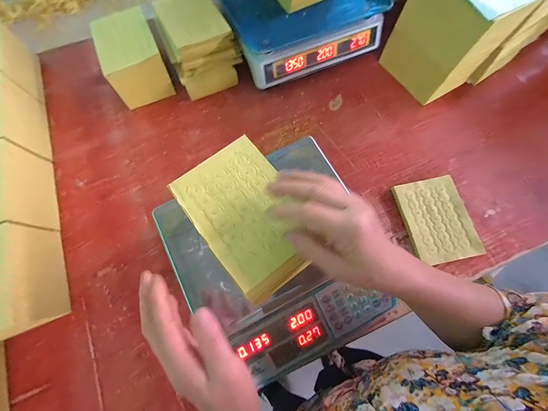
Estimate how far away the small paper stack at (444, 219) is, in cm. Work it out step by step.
Endpoints: (422, 180), (453, 261)
Actual span ≈ 16.7 cm
Apparent span = √((453 - 422)² + (261 - 180)²) = 87 px
Focal length ≈ 260 px
Distance = focal length × actual span / apparent span = 260 × 16.7 / 87 = 49.9 cm
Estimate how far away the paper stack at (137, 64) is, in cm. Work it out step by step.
Endpoints: (111, 14), (148, 104)
Actual span ≈ 21.6 cm
Apparent span = √((148 - 111)² + (104 - 14)²) = 97 px
Distance = focal length × actual span / apparent span = 260 × 21.6 / 97 = 57.9 cm
